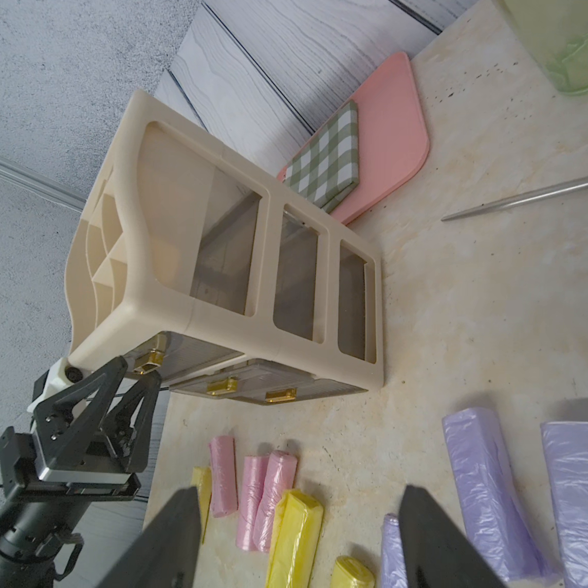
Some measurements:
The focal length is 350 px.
Question: sideways offset the pink tray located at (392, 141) vs gripper
Answer: Right by 11.2 cm.

Question: Please report the up or down distance, in the wrist camera image, between the gripper's pointing line and the pink tray.
Answer: Up by 5.5 cm.

Question: Given the gripper's current pointing direction, how far ahead of the fingertips is the pink tray?
Answer: 41.7 cm.

